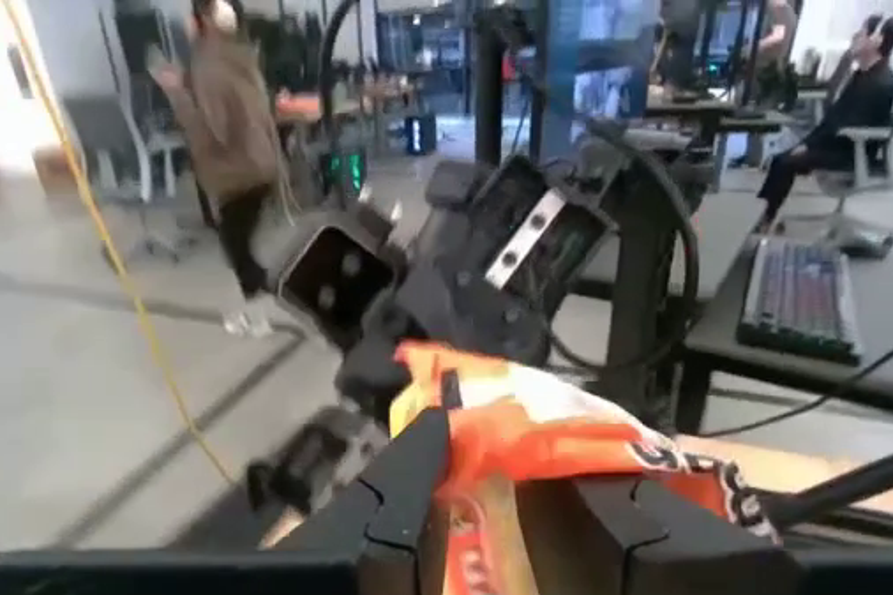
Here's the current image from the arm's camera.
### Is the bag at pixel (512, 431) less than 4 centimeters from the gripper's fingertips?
yep

